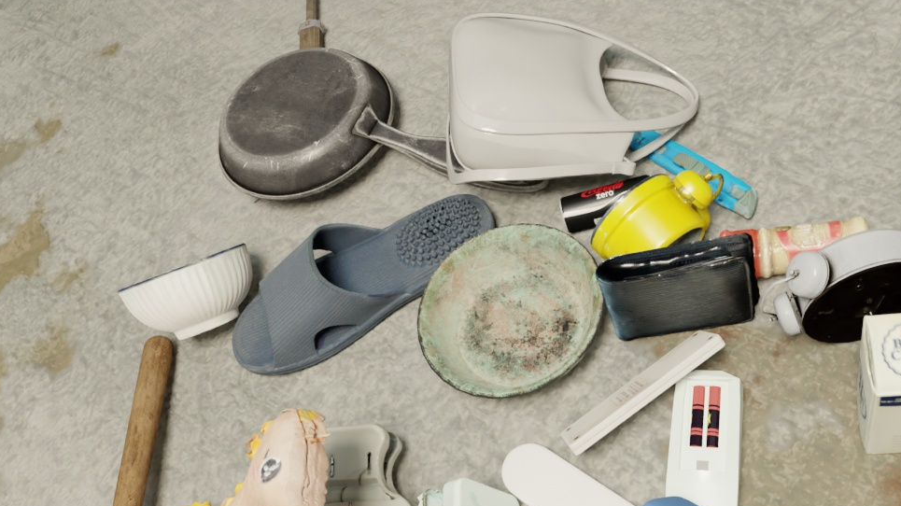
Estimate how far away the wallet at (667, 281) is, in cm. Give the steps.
Endpoints: (604, 303), (756, 278)
True span ≈ 11.5 cm
Span in the image = √((756 − 604)² + (303 − 278)²) = 154 px
Focal length ≈ 860 px
Depth = focal length × true span / span in the image = 860 × 11.5 / 154 = 64.2 cm
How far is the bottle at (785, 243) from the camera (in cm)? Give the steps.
Endpoints: (719, 235), (866, 220)
True span ≈ 11.3 cm
Span in the image = √((866 − 719)² + (235 − 220)²) = 148 px
Depth = focal length × true span / span in the image = 860 × 11.3 / 148 = 65.7 cm
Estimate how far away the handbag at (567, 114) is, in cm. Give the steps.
Endpoints: (449, 98), (699, 98)
True span ≈ 21.9 cm
Span in the image = 699 − 449 = 250 px
Depth = focal length × true span / span in the image = 860 × 21.9 / 250 = 75.3 cm
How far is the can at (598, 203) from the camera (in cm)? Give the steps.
Endpoints: (560, 203), (649, 177)
True span ≈ 7.9 cm
Span in the image = √((649 − 560)² + (203 − 177)²) = 93 px
Depth = focal length × true span / span in the image = 860 × 7.9 / 93 = 73.1 cm
